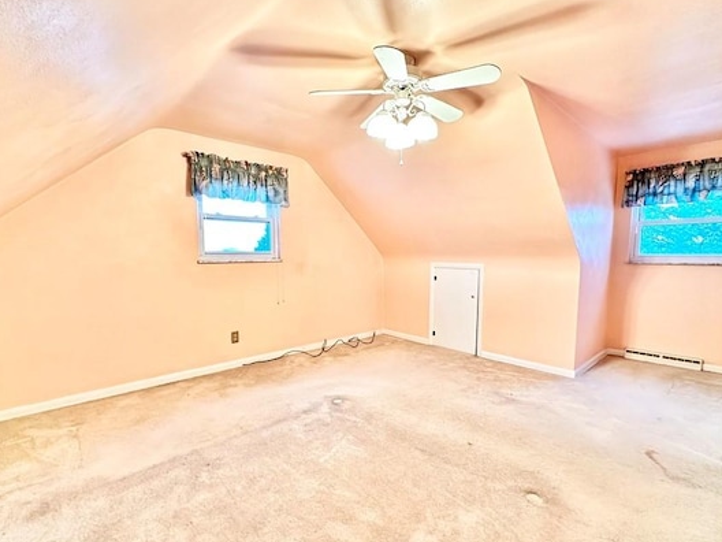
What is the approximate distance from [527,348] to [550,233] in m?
1.22

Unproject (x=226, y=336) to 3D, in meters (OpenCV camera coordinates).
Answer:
(-1.36, 0.66, 3.65)

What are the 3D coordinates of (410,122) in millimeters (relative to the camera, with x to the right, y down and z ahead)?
(293, -872, 2226)

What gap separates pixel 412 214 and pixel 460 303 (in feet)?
3.93

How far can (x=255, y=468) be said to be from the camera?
197cm

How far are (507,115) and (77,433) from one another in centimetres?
363

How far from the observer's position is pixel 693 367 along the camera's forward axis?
3607 mm

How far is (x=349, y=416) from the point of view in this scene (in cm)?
261

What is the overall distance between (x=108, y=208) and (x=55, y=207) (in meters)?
0.34

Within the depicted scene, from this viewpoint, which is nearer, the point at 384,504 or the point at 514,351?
the point at 384,504

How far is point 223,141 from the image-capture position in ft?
11.6

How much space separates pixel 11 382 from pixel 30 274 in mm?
794

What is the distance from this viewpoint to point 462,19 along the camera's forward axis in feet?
5.89

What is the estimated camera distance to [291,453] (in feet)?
6.96

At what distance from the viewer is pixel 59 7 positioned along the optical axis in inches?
37.9

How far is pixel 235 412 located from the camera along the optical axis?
8.75 feet

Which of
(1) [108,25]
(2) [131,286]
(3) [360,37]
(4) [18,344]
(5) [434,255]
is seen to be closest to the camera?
(1) [108,25]

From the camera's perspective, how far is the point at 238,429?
2.42 meters

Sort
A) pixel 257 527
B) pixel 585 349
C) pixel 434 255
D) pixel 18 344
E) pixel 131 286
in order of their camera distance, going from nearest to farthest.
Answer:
1. pixel 257 527
2. pixel 18 344
3. pixel 131 286
4. pixel 585 349
5. pixel 434 255

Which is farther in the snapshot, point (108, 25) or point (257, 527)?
point (257, 527)

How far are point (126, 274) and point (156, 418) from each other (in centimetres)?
123

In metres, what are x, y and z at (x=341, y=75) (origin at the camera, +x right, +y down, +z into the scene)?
(-0.13, -1.19, 2.32)
